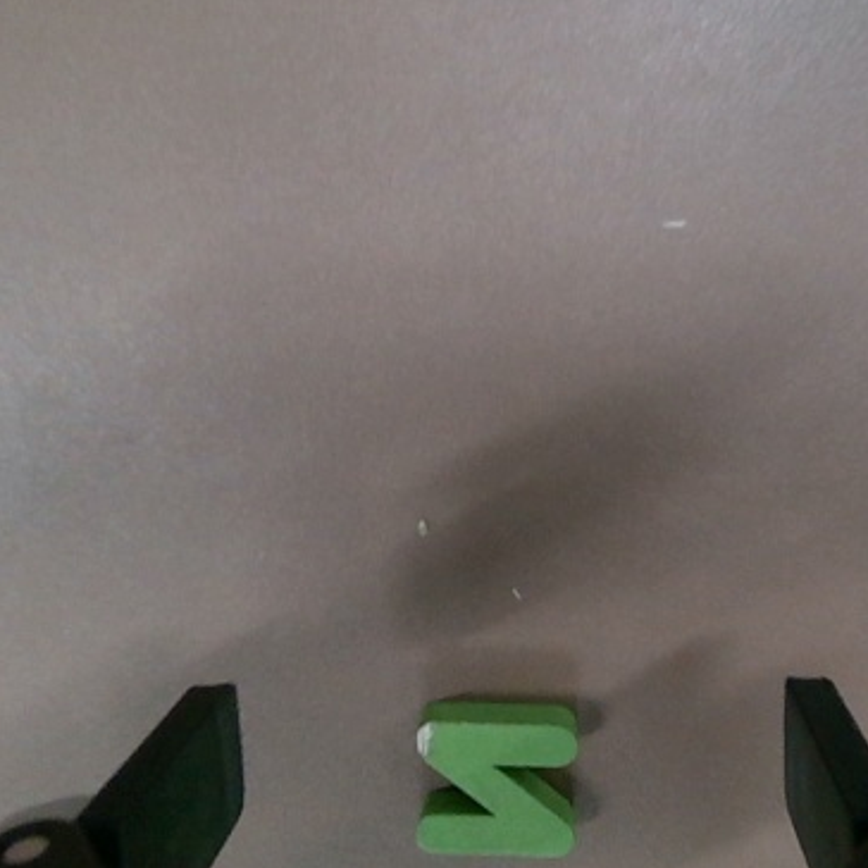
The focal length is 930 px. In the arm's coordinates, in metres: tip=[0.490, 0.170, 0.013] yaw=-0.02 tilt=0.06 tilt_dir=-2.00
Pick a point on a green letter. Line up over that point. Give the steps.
Green letter: at (499, 776)
Where the gripper would land: (520, 646)
Offset right in the picture ~ -0.005 m
Offset up in the picture ~ -0.023 m
Picture right, in the arm's axes = (cos(yaw), sin(yaw)) = (cos(-0.02), sin(-0.02)) = (1.000, -0.020)
Picture up, in the arm's axes = (-sin(yaw), cos(yaw)) = (0.020, 1.000)
Move = offset right * picture right + offset up * picture up = -0.005 * (1.000, -0.020) + (-0.023) * (0.020, 1.000) = (-0.005, -0.023) m
Target = tip + move = (0.490, 0.170) + (-0.005, -0.023) = (0.485, 0.147) m
Length of the move = sqrt((-0.005)**2 + (-0.023)**2) = 0.024 m
Lined up before moving (within 0.02 m)? 0.024 >= 0.02, so no
